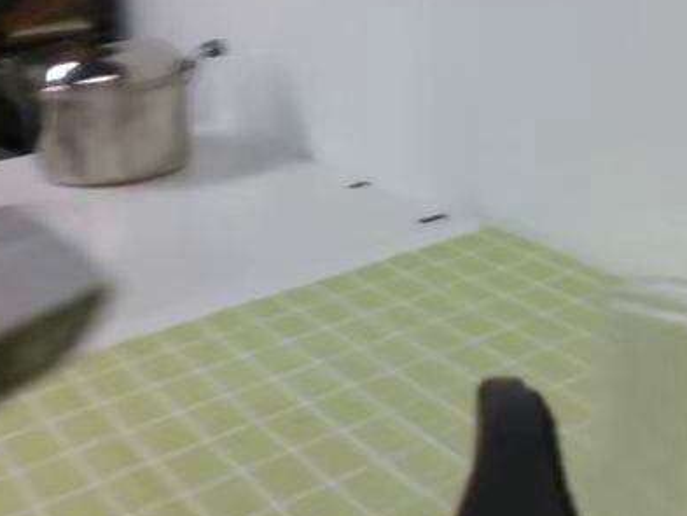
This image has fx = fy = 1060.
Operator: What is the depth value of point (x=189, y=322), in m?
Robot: 0.902 m
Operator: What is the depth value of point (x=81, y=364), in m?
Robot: 0.831 m
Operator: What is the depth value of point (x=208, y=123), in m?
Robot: 1.550 m
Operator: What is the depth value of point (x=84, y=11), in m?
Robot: 1.861 m
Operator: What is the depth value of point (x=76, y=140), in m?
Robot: 1.279 m
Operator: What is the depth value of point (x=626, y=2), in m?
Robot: 0.882 m
